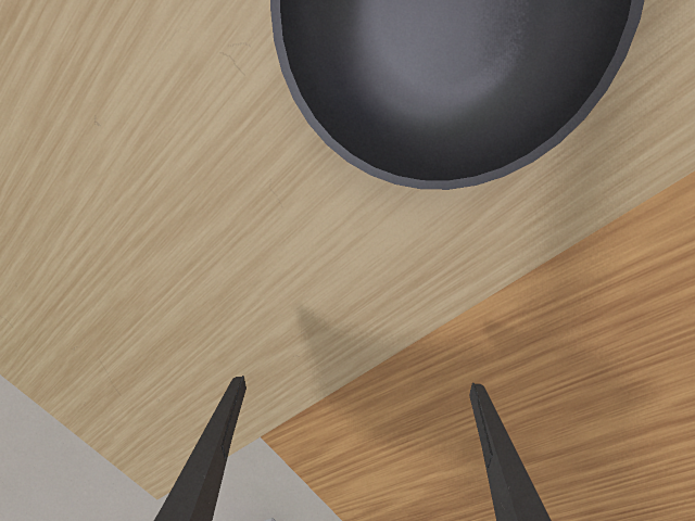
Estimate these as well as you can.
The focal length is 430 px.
Taking 0.08 metres as the threshold, is the bowl at 449,79 beyond it from the camera? Answer yes or no.
Yes.
Depth of the spot at pixel 190,248 from the viewer?
Estimated at 0.200 metres.
What is the Euclidean distance between the bowl at 449,79 and the spot at pixel 355,512?
Straight line: 0.244 metres.
What depth does the camera see the spot at pixel 179,354 at?
Somewhere near 0.230 metres.
Distance, the spot at pixel 565,386 to the spot at pixel 301,335?
Roughly 0.123 metres in a straight line.
